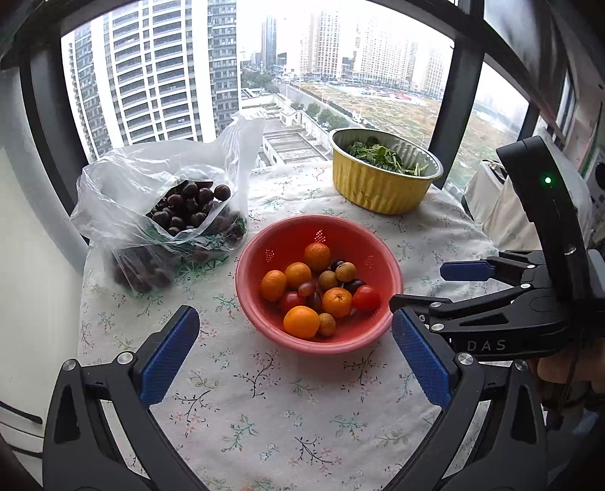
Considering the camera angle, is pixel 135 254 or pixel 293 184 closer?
pixel 135 254

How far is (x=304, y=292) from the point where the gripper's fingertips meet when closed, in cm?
14.9

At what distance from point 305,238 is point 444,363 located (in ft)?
0.915

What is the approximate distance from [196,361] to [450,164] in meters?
0.938

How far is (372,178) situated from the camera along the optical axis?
1.228ft

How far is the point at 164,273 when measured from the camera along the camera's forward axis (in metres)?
0.285

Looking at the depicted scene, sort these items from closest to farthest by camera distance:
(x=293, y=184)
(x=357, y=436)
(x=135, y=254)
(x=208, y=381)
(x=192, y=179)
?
(x=357, y=436)
(x=208, y=381)
(x=135, y=254)
(x=192, y=179)
(x=293, y=184)

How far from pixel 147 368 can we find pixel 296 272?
236 millimetres

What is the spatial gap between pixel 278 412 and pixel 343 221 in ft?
0.857

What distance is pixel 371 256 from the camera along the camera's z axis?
1.006 feet

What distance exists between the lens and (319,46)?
25.92 inches

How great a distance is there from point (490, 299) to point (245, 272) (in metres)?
0.238

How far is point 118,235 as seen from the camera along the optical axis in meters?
0.214

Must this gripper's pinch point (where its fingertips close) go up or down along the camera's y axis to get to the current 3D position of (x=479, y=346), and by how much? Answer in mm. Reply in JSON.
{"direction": "down", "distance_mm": 19}

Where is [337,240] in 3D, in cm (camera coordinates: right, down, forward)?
(6.0, -0.2, 33.4)

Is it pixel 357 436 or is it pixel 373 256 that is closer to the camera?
pixel 357 436

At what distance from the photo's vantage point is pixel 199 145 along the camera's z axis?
1.034 feet

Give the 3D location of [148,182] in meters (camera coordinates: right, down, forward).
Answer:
(-0.208, -0.084, 0.276)

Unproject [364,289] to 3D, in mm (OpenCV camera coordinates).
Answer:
(83, 57, 268)

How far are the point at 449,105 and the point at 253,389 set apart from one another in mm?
929

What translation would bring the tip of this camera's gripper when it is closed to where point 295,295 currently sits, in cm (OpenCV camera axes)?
(0.1, 3.0, 14.8)

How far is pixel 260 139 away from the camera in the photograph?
325 mm

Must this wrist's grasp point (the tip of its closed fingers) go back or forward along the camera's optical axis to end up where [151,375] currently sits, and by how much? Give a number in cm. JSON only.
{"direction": "back", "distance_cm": 6.9}

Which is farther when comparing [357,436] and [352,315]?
[352,315]

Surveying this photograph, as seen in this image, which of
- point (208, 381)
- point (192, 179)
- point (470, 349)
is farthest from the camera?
point (192, 179)

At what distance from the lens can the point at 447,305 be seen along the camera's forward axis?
0.116 metres

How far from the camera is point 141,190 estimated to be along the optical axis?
26.7 centimetres
